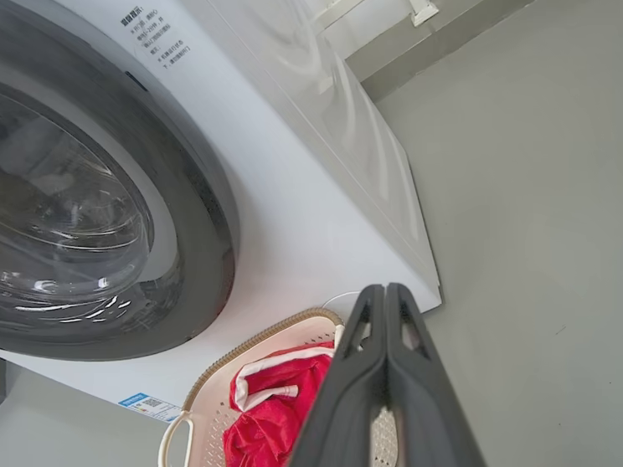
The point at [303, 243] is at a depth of 0.48 m.
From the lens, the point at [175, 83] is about 0.36 m away.
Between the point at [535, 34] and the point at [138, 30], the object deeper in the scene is the point at [535, 34].
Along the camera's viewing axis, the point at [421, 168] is 0.80 m out.
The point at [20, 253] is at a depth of 0.56 m.
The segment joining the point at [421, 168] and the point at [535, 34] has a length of 0.40 m.
